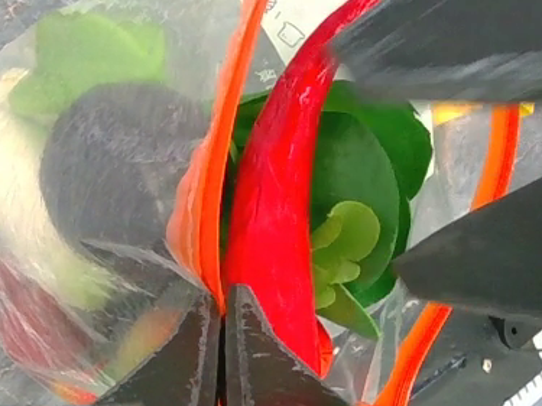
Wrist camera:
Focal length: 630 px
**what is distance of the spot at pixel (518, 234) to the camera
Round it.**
Approx. 17 cm.

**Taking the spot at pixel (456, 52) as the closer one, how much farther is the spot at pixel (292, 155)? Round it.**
Approx. 12 cm.

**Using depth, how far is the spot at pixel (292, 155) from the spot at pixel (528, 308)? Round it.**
Approx. 9 cm.

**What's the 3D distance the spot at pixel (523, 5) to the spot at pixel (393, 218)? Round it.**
Approx. 14 cm.

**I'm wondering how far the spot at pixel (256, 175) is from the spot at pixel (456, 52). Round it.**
Approx. 12 cm.

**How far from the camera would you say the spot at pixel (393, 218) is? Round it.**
Approx. 22 cm.

